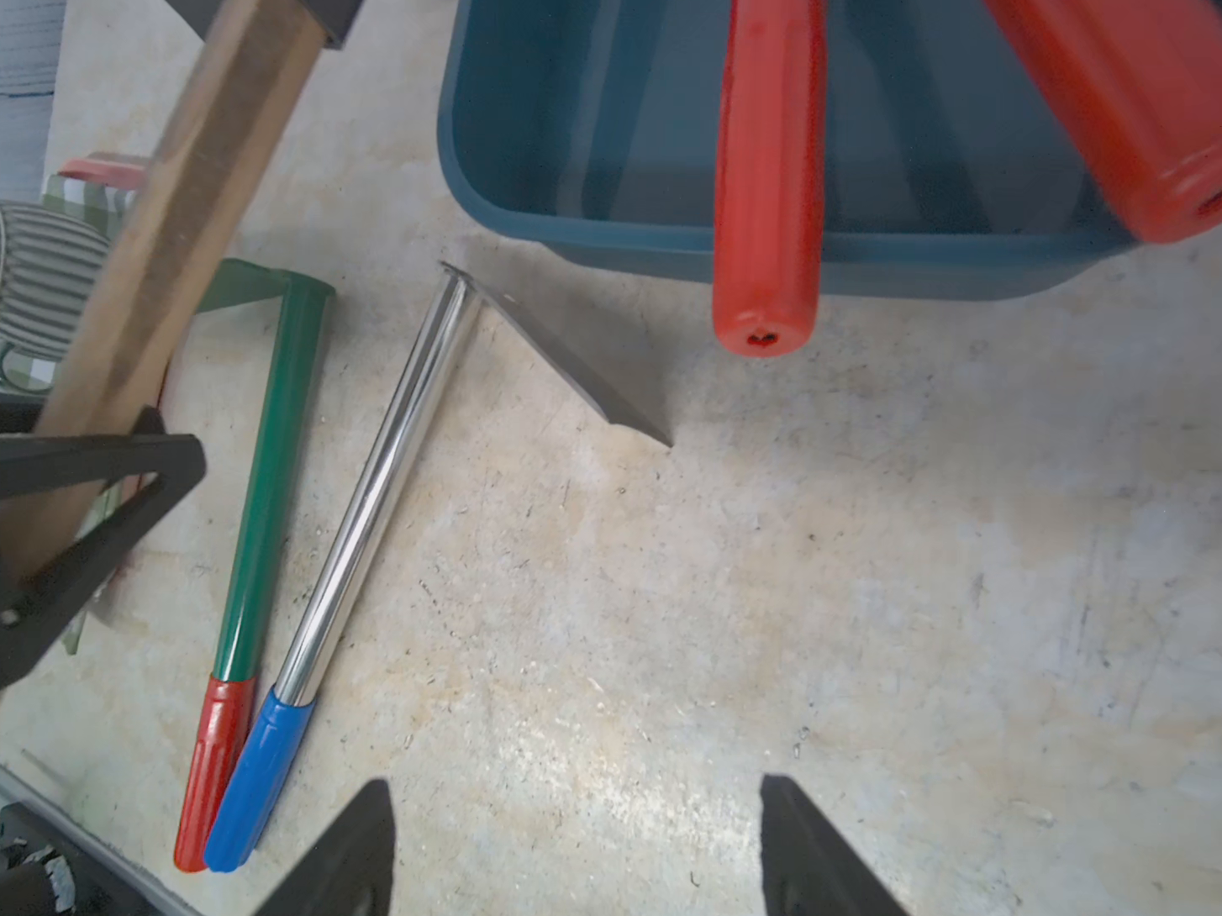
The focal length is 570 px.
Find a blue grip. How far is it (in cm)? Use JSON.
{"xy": [281, 721], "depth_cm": 31.3}
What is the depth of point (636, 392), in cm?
25.5
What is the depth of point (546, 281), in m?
0.282
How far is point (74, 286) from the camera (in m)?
0.393
